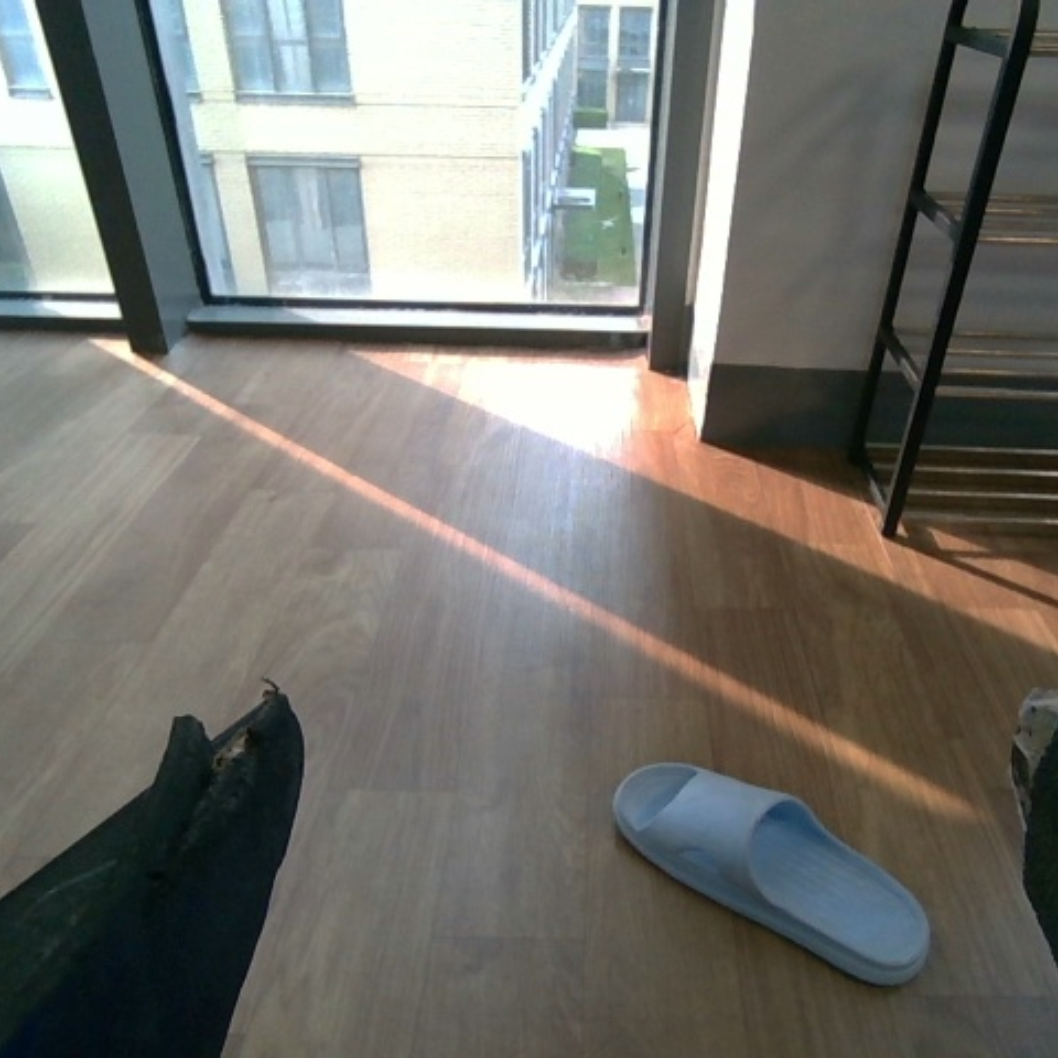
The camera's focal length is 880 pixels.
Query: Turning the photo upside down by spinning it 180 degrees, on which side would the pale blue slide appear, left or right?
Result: left
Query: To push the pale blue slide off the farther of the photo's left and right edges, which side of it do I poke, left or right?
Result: right
